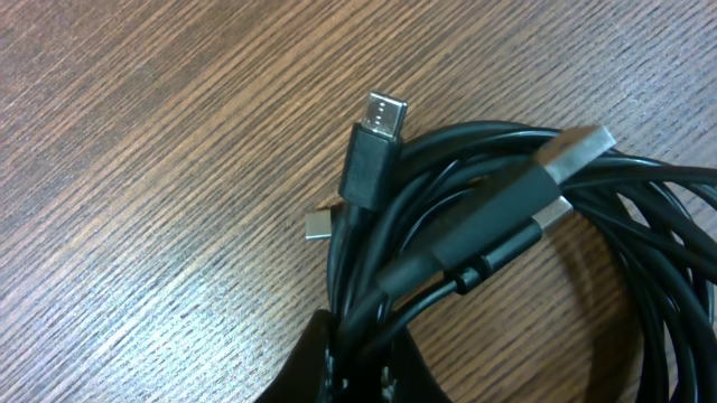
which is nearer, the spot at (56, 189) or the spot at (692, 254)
spot at (692, 254)
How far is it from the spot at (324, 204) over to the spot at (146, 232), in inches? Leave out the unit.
2.1
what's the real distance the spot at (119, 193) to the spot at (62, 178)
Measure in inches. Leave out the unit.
0.8
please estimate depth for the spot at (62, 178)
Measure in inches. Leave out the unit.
4.3
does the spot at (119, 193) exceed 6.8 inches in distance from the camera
no
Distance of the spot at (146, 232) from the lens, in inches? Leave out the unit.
4.2
